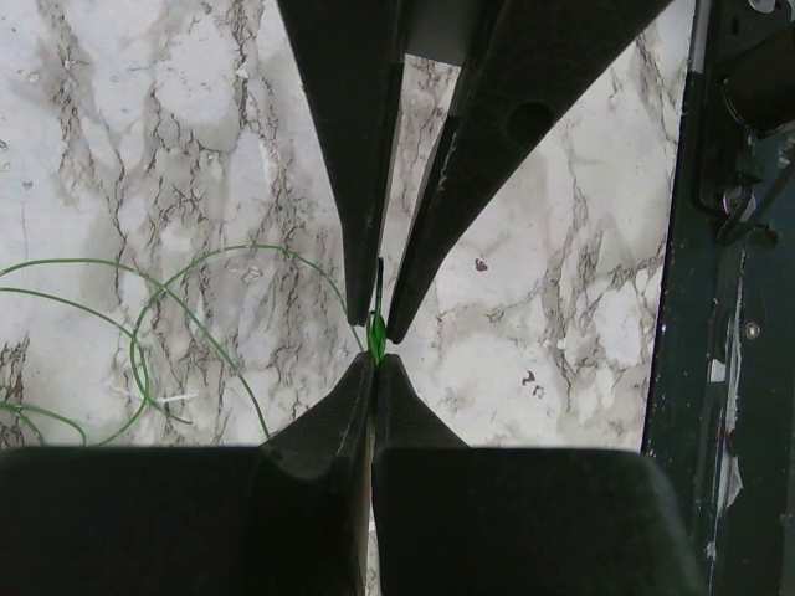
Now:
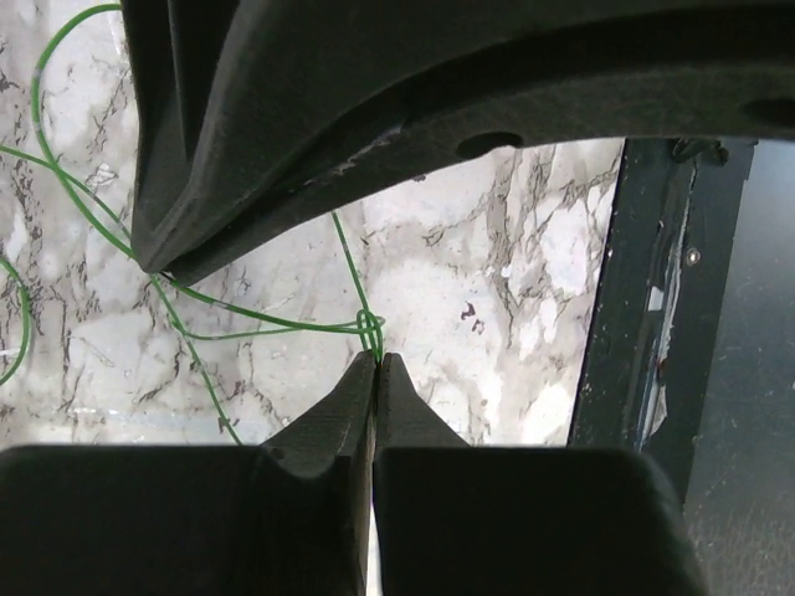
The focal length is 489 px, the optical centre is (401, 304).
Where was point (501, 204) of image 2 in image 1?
[554, 287]
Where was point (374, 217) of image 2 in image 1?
[446, 300]
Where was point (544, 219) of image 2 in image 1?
[595, 298]
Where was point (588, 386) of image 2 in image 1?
[652, 452]
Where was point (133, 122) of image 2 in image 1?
[275, 237]
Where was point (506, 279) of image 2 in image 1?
[562, 351]
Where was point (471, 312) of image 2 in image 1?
[531, 378]
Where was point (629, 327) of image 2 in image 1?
[690, 397]
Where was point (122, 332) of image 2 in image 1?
[258, 385]
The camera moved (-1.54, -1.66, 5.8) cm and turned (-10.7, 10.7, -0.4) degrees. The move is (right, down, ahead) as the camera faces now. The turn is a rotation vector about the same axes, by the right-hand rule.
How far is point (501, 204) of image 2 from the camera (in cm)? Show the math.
In image 1: (554, 287)
Lens distortion: small
Corrected for the turn = (554, 287) rotated by (10.7, -10.7, 0.4) degrees = (461, 197)
Shift in x = 461 - 501 = -40 px
Pixels from centre = 461 - 401 = 60 px
Depth = (focal length * move right - pixels from centre * move ahead) / shift = (489 * (-1.54) - 60 * 5.8) / (-40) = (-753.06 - 348) / (-40) = -1101.06 / (-40) = 27.5 cm
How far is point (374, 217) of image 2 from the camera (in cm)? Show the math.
In image 1: (446, 300)
Lens distortion: small
Corrected for the turn = (446, 300) rotated by (10.7, -10.7, 0.4) degrees = (354, 207)
Shift in x = 354 - 374 = -20 px
Pixels from centre = 354 - 401 = -47 px
Depth = (focal length * move right - pixels from centre * move ahead) / shift = (489 * (-1.54) - (-47) * 5.8) / (-20) = (-753.06 - (-272.6)) / (-20) = -480.46 / (-20) = 24.0 cm
